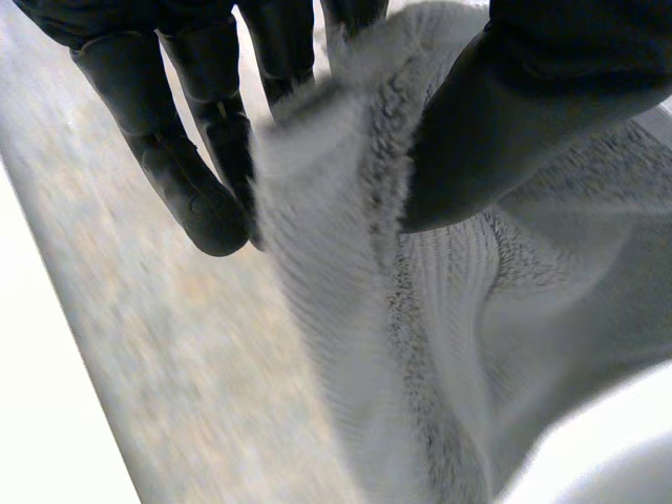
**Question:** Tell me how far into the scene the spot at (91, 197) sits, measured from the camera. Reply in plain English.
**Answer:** From the look of it, the spot at (91, 197) is 0.600 m from the camera.

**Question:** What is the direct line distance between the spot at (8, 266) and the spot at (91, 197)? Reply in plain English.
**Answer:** The 3D distance between the spot at (8, 266) and the spot at (91, 197) comes to 0.141 m.

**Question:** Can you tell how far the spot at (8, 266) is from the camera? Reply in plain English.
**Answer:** Along the camera's viewing axis, the spot at (8, 266) is 0.564 m out.

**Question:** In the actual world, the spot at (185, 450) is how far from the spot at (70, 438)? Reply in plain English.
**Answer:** The distance from the spot at (185, 450) to the spot at (70, 438) is 0.145 m.

